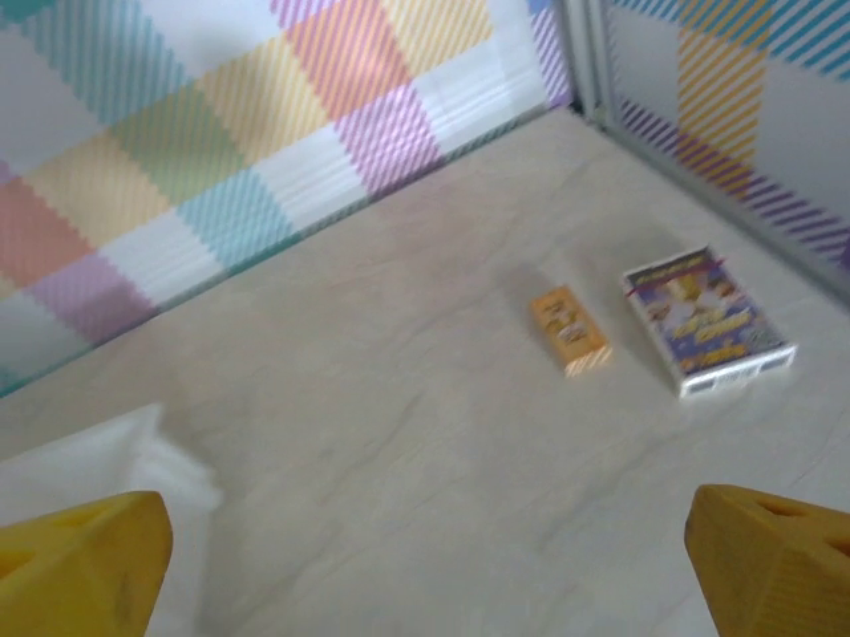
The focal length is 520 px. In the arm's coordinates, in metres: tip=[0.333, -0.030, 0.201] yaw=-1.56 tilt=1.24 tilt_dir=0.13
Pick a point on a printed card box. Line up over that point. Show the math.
Printed card box: pixel (709, 319)
Where the gripper would land: below the picture
Error right in the picture ≈ 0.112 m
Error up in the picture ≈ 0.164 m
Picture right, in the arm's axes = (cos(yaw), sin(yaw)) = (cos(-1.56), sin(-1.56)) = (0.011, -1.000)
Picture up, in the arm's axes = (-sin(yaw), cos(yaw)) = (1.000, 0.011)
Move = error right × picture right + error up × picture up = 0.112 × (0.011, -1.000) + 0.164 × (1.000, 0.011) = (0.165, -0.110) m
Goal = tip + move = (0.333, -0.030) + (0.165, -0.110) = (0.498, -0.140) m
Distance to move = √(0.165² + (-0.110)²) = 0.198 m
Lined up to begin with (within 0.02 m)? 0.198 ≥ 0.02, so no
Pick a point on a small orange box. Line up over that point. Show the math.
Small orange box: pixel (571, 328)
Where the gripper would land: below the picture
Error right in the picture ≈ 0.038 m
Error up in the picture ≈ 0.185 m
Picture right, in the arm's axes = (cos(yaw), sin(yaw)) = (cos(-1.56), sin(-1.56)) = (0.011, -1.000)
Picture up, in the arm's axes = (-sin(yaw), cos(yaw)) = (1.000, 0.011)
Move = error right × picture right + error up × picture up = 0.038 × (0.011, -1.000) + 0.185 × (1.000, 0.011) = (0.185, -0.036) m
Goal = tip + move = (0.333, -0.030) + (0.185, -0.036) = (0.518, -0.066) m
Distance to move = √(0.185² + (-0.036)²) = 0.188 m
Lined up to begin with (within 0.02 m)? 0.188 ≥ 0.02, so no
